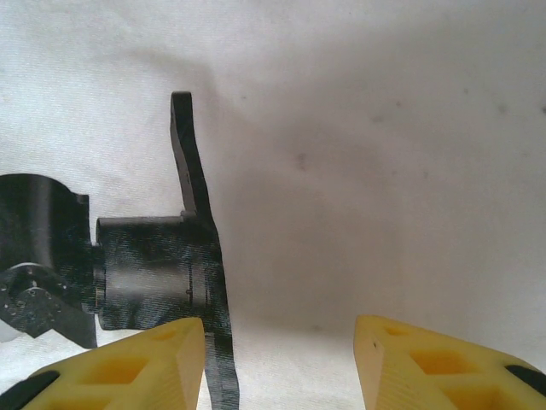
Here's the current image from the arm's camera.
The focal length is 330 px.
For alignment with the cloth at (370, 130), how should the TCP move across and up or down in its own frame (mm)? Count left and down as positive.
(-29, -49)

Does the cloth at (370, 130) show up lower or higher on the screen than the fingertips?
higher

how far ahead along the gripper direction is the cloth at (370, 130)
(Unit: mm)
35

